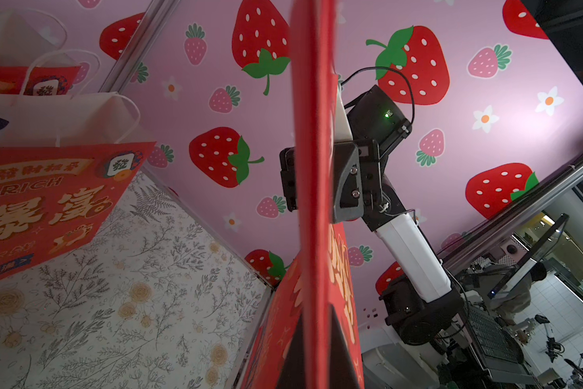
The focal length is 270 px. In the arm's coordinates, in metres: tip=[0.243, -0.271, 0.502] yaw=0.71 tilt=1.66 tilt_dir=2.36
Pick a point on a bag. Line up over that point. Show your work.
Bag: pixel (42, 182)
Spot straight below the gripper: below the image
Offset right in the image: about -0.232 m
Offset up in the image: about 0.231 m
Image right, in the arm's axes = (cos(yaw), sin(yaw)) = (cos(0.71), sin(0.71)) = (0.758, 0.652)
Image up, in the arm's axes = (-sin(yaw), cos(yaw)) = (-0.652, 0.758)
Move = offset right * image right + offset up * image up = -0.232 * (0.758, 0.652) + 0.231 * (-0.652, 0.758) = (-0.326, 0.024) m
New position = tip + move = (0.243, -0.271) + (-0.326, 0.024) = (-0.083, -0.247) m
Distance to move = sqrt((-0.326)^2 + 0.024^2) = 0.327 m
Already lined up (within 0.02 m)? 0.327 >= 0.02, so no
